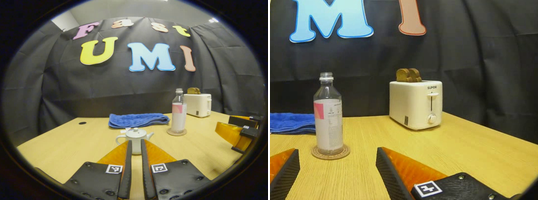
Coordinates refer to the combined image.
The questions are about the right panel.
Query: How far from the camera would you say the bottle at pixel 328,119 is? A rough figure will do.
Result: 26 centimetres
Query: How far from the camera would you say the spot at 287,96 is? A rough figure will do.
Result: 49 centimetres
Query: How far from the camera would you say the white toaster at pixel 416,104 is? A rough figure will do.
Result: 45 centimetres
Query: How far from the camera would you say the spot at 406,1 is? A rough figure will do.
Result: 63 centimetres
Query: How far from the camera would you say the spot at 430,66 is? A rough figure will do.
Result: 69 centimetres
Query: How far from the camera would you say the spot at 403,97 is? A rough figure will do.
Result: 49 centimetres
